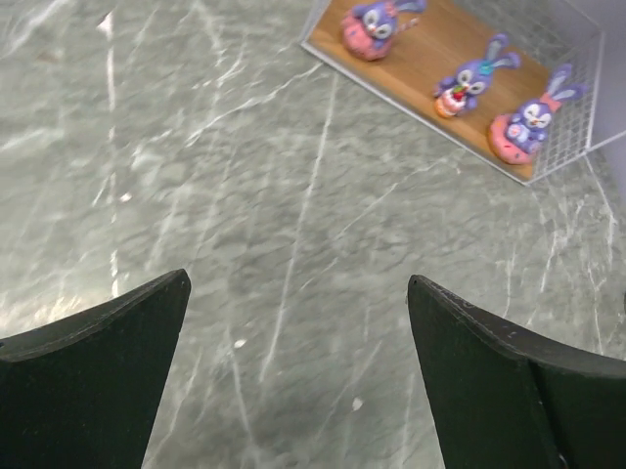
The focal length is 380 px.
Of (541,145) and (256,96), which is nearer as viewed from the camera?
(256,96)

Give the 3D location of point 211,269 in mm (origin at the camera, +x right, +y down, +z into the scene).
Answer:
(-78, 25, 300)

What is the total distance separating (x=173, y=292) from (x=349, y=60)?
339 millimetres

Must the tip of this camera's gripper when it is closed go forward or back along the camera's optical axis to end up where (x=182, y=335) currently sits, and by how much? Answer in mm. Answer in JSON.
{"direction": "forward", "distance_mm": 130}

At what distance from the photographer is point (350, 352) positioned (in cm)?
31.8

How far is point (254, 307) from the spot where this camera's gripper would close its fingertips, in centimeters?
16.3

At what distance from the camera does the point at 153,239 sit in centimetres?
29.2

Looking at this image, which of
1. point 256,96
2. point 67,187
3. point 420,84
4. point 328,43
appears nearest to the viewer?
point 67,187

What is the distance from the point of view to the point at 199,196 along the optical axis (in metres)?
0.314

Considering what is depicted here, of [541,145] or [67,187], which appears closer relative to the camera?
[67,187]

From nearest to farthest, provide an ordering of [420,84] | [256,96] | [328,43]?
[256,96]
[328,43]
[420,84]

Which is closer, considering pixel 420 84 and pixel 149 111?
pixel 149 111

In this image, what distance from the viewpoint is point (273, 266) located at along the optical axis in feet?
1.041

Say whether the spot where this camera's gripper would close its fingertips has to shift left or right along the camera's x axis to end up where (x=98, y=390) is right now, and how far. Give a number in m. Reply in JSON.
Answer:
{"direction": "left", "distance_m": 0.044}

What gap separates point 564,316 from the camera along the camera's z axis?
40.7 centimetres

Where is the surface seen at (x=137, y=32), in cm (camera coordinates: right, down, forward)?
(-15.6, -18.3, 33.8)

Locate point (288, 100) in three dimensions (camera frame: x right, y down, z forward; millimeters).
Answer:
(-23, -133, 370)

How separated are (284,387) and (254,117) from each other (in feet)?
0.771

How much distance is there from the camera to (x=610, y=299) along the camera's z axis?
43.8 cm

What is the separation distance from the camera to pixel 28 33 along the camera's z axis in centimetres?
30.6

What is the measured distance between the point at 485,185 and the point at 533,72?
198 mm

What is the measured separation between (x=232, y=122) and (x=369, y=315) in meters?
0.210

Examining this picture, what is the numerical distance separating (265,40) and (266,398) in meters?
0.333

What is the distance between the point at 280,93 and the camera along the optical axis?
0.370 m

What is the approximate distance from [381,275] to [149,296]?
0.258 m

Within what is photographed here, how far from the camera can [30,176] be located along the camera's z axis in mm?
277

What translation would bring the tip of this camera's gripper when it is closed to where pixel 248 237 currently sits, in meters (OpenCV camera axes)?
(-0.046, -0.017, 0.168)
